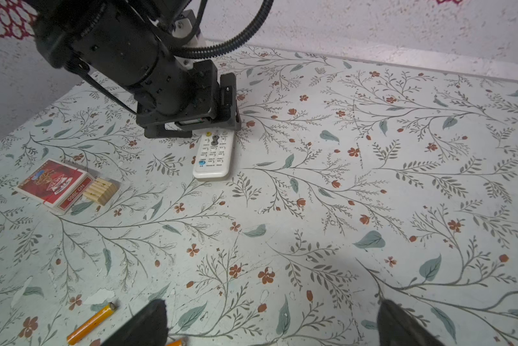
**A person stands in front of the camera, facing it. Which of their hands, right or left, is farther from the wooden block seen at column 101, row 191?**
left

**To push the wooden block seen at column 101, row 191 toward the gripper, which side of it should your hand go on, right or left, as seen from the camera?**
left

